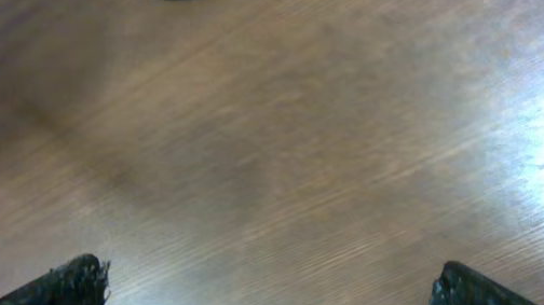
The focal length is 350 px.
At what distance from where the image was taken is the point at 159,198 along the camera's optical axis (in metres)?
0.203

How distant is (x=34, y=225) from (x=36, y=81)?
0.300 ft

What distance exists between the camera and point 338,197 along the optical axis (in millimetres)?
183

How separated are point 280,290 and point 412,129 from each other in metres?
0.112

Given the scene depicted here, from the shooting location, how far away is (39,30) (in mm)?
205

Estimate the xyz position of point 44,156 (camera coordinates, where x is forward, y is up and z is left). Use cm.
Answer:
(21.5, -0.3, 14.0)

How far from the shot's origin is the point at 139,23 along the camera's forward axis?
0.192m

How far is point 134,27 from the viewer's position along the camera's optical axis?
0.634ft

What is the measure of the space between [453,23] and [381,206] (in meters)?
0.095

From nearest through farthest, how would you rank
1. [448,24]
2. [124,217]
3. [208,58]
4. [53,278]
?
[53,278], [448,24], [208,58], [124,217]

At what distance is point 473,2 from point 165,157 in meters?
0.174

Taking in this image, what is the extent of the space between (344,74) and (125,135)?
12.7cm

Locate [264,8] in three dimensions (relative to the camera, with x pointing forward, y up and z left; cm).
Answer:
(17.8, 7.4, 0.4)

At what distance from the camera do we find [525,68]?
6.26 inches

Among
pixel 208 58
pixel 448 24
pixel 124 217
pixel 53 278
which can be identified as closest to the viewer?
pixel 53 278

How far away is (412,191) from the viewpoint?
175mm

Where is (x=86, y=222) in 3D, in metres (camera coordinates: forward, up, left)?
(0.215, -0.043, 0.114)

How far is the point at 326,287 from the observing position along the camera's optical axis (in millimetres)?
190

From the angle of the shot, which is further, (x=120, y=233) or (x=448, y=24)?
(x=120, y=233)

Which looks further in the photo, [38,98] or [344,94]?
[38,98]

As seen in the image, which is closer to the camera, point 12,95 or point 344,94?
point 344,94

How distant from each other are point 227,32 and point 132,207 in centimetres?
11.5

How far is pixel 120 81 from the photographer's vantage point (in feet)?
0.652
